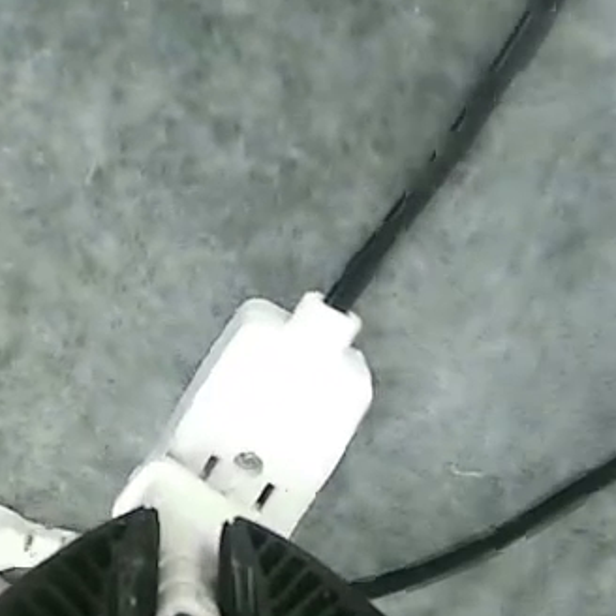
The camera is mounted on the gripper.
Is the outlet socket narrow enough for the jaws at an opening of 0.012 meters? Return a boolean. false
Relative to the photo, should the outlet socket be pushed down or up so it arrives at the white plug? down
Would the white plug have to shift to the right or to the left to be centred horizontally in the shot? right
